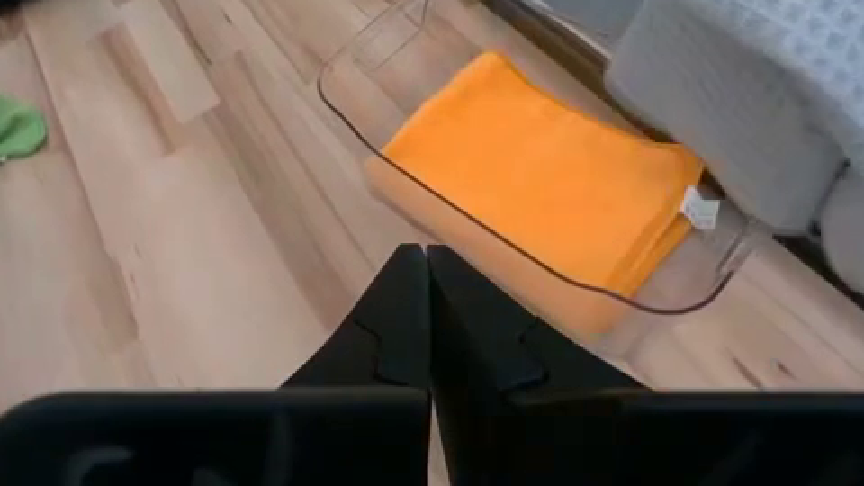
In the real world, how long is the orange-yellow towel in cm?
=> 20.2 centimeters
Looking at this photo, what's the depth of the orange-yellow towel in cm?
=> 40.0 centimeters
